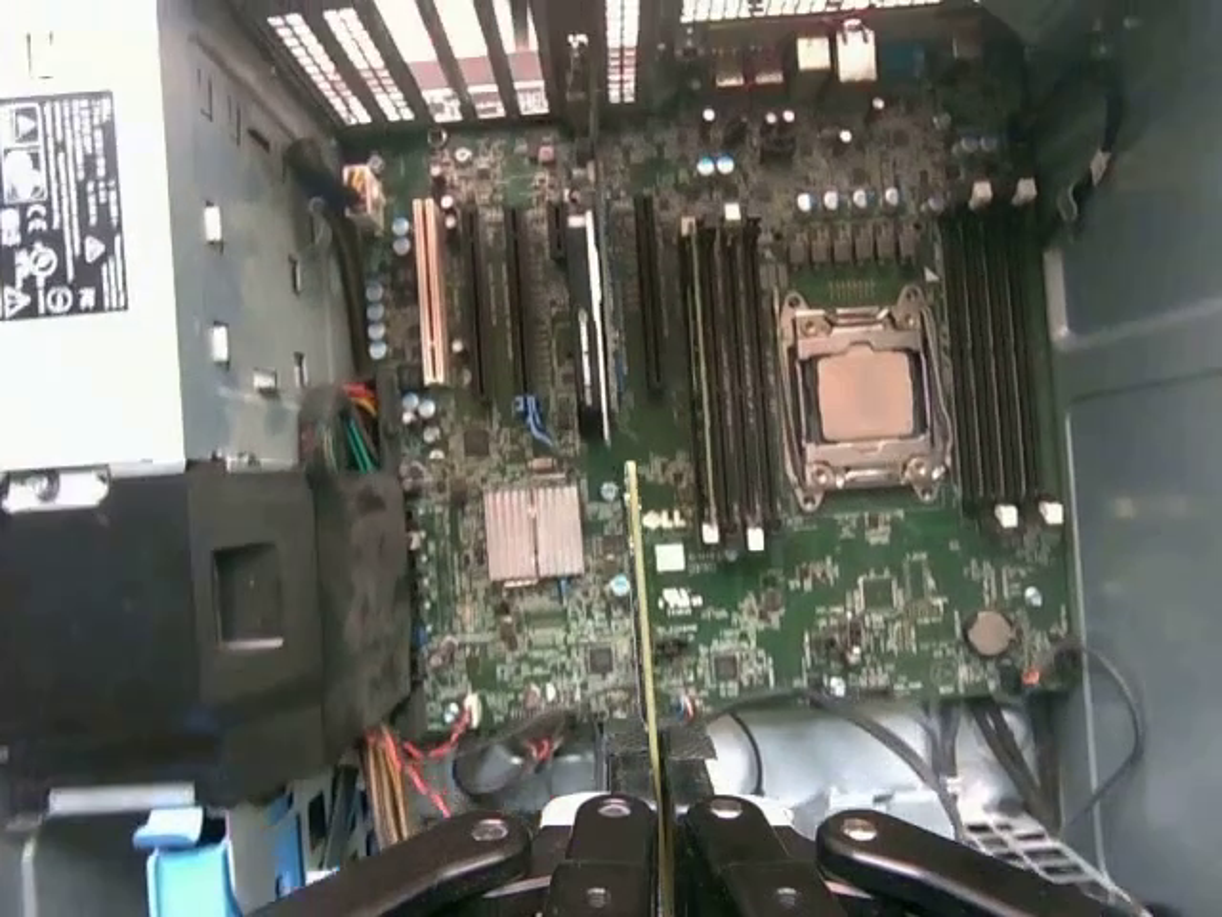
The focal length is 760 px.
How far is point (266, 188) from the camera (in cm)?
28.1
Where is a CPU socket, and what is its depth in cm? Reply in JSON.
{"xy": [863, 400], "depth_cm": 35.0}
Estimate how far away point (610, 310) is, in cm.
29.3
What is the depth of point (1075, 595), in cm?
35.0
